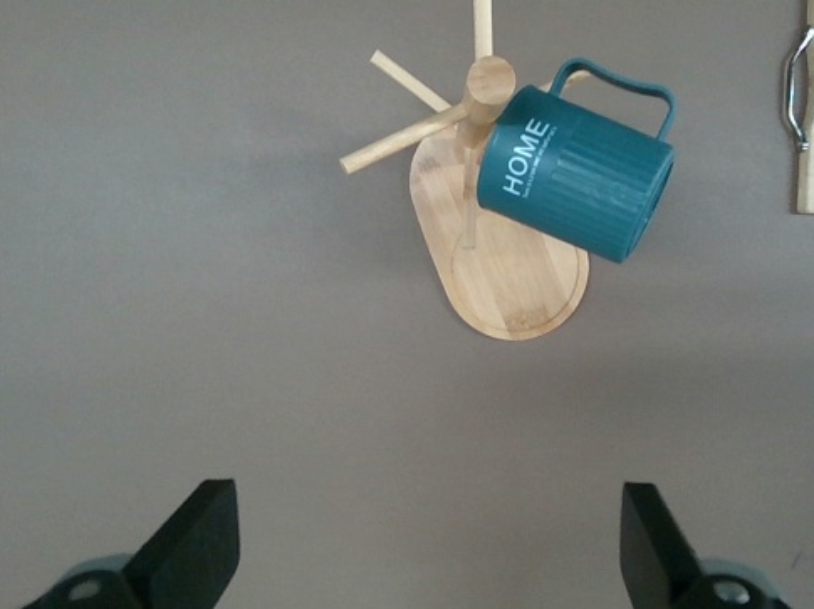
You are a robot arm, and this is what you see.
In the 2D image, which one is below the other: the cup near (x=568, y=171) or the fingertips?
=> The fingertips.
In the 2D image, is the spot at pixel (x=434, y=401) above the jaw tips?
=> Yes.
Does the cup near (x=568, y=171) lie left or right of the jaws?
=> Right.
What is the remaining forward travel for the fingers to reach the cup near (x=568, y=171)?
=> 202 millimeters.
